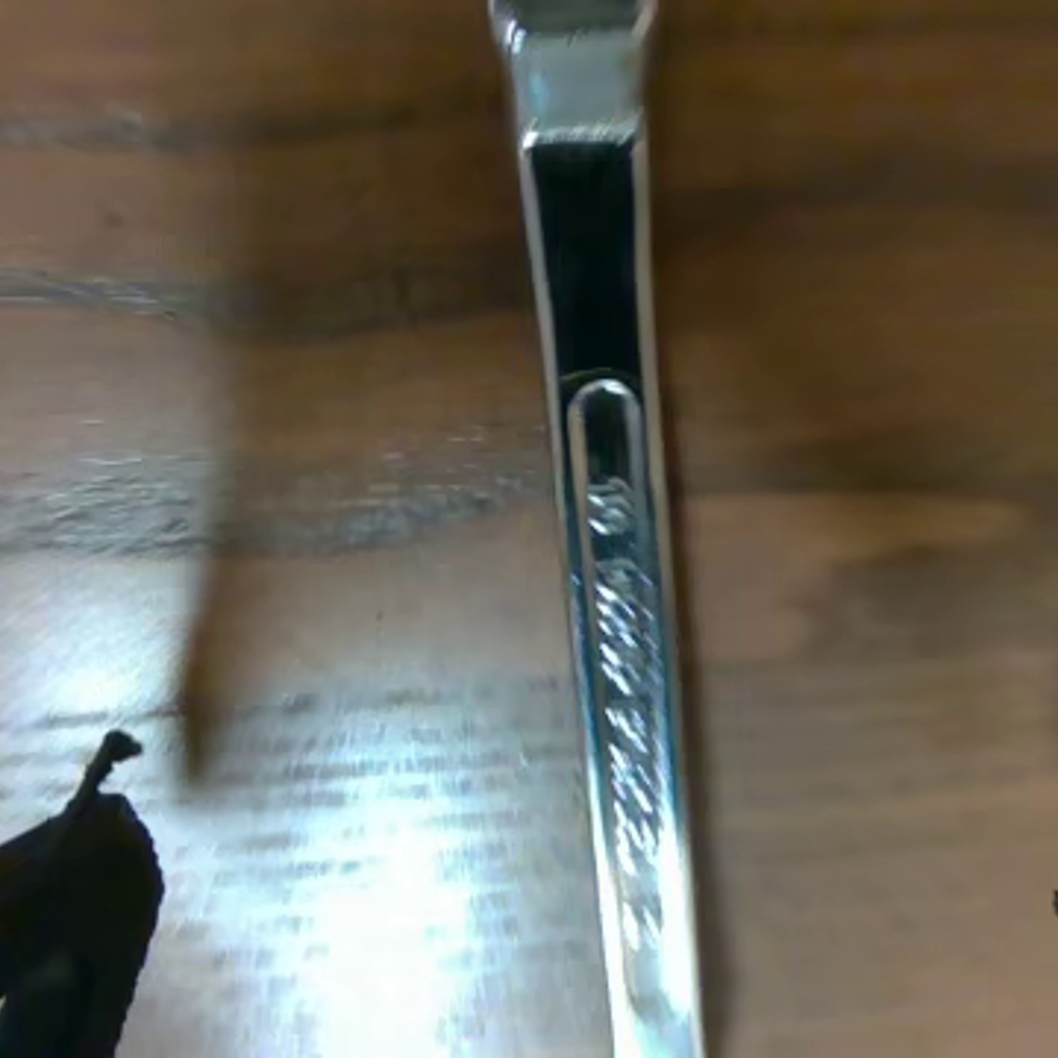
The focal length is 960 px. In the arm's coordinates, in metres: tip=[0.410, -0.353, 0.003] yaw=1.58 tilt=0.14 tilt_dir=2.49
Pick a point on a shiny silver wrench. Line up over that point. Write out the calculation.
Shiny silver wrench: pixel (606, 365)
Going straight down, the gripper lands at: (597, 845)
Offset right in the picture ≈ 0.001 m
Offset up in the picture ≈ 0.049 m
Picture right, in the arm's axes = (cos(yaw), sin(yaw)) = (cos(1.58), sin(1.58)) = (-0.009, 1.000)
Picture up, in the arm's axes = (-sin(yaw), cos(yaw)) = (-1.000, -0.009)
Move = offset right × picture right + offset up × picture up = 0.001 × (-0.009, 1.000) + 0.049 × (-1.000, -0.009) = (-0.049, 0.001) m
Goal = tip + move = (0.410, -0.353) + (-0.049, 0.001) = (0.361, -0.352) m
Distance to move = √((-0.049)² + 0.001²) = 0.049 m
Lined up before moving (within 0.02 m)? 0.049 ≥ 0.02, so no
